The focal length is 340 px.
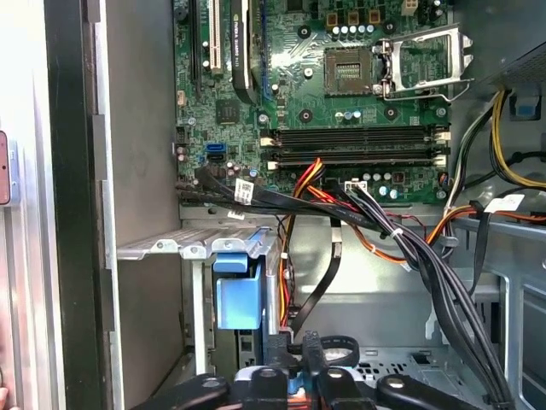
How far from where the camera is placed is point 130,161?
0.228 m

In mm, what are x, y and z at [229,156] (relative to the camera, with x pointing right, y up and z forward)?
(-39, 47, 311)

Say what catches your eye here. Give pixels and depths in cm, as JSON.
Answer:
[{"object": "motherboard", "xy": [341, 86], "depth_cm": 29.9}]

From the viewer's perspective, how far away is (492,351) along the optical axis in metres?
0.197

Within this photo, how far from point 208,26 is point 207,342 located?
265mm

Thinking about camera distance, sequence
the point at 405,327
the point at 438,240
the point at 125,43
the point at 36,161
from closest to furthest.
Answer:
1. the point at 125,43
2. the point at 438,240
3. the point at 405,327
4. the point at 36,161

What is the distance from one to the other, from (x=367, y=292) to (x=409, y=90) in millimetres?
187

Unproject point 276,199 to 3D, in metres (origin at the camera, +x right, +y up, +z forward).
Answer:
(0.004, 0.006, 0.239)

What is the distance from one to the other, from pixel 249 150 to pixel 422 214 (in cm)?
16.7

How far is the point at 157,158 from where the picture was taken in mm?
274

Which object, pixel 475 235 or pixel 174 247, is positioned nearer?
pixel 174 247

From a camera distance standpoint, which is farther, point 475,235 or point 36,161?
point 36,161

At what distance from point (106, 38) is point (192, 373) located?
0.817ft

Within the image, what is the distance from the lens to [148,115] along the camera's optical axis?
0.256 m

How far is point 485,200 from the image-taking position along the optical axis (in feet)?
0.992

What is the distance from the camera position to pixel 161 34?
28.7cm

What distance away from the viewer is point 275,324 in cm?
18.7

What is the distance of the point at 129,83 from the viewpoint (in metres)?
0.226
